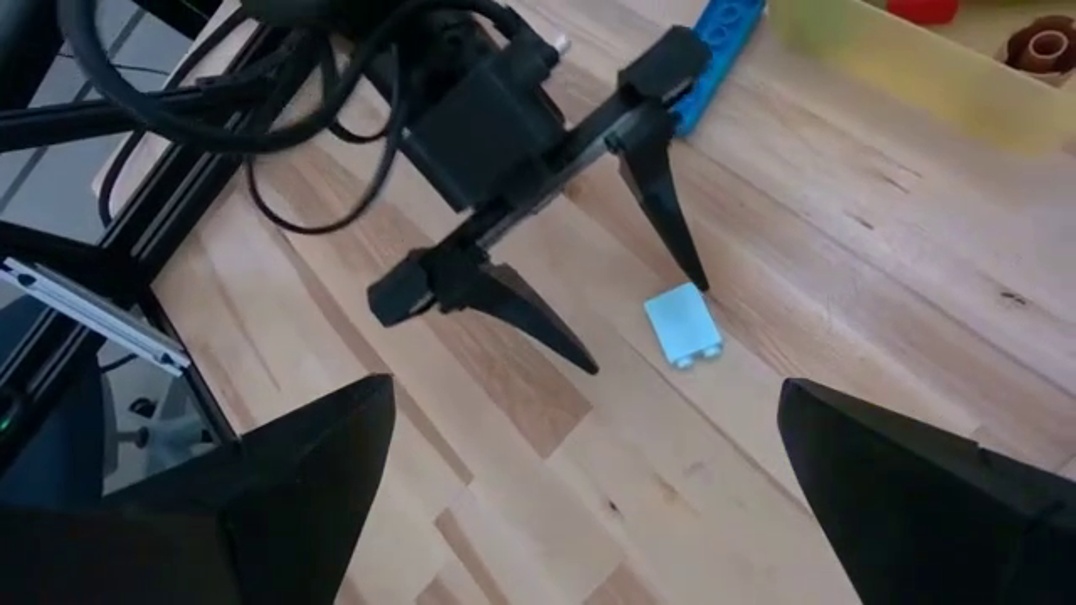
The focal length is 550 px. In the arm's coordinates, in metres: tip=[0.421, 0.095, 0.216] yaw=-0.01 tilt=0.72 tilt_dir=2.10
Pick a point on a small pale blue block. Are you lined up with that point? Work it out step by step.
Small pale blue block: pixel (685, 328)
Spot straight below the gripper: (723, 425)
Error right in the picture ≈ -0.016 m
Error up in the picture ≈ 0.054 m
Picture right, in the arm's axes = (cos(yaw), sin(yaw)) = (cos(-0.01), sin(-0.01)) = (1.000, -0.010)
Picture up, in the arm's axes = (-sin(yaw), cos(yaw)) = (0.010, 1.000)
Move = error right × picture right + error up × picture up = -0.016 × (1.000, -0.010) + 0.054 × (0.010, 1.000) = (-0.015, 0.054) m
New position = tip + move = (0.421, 0.095) + (-0.015, 0.054) = (0.406, 0.149) m
Length of the move = √((-0.015)² + 0.054²) = 0.056 m
Lined up (within 0.02 m)? 0.056 ≥ 0.02, so no
